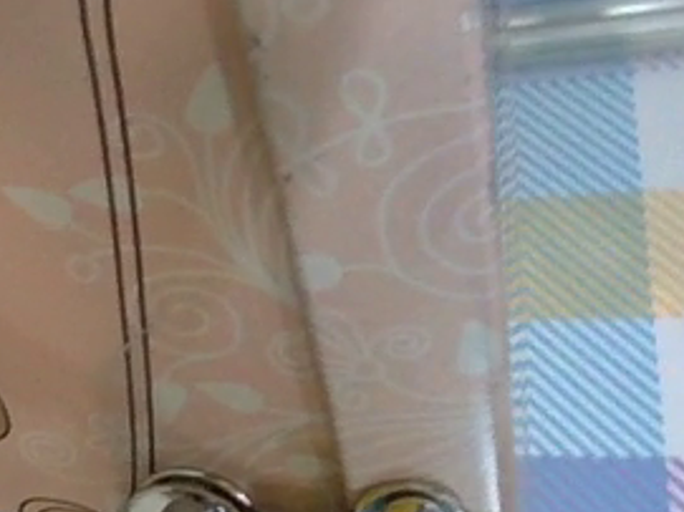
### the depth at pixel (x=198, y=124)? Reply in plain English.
It's roughly 0.068 m from the lens.

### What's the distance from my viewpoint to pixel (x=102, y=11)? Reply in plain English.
Somewhere near 0.063 m.

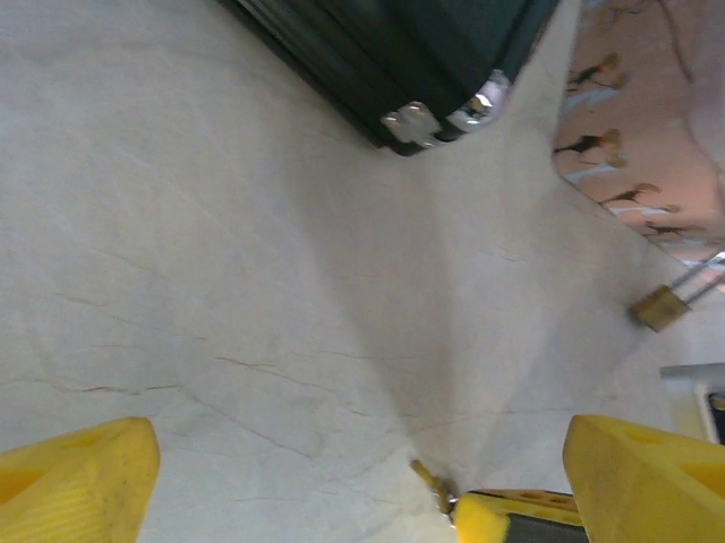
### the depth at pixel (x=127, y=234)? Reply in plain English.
It's roughly 0.146 m from the lens.

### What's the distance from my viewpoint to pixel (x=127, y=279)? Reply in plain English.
Somewhere near 0.145 m.

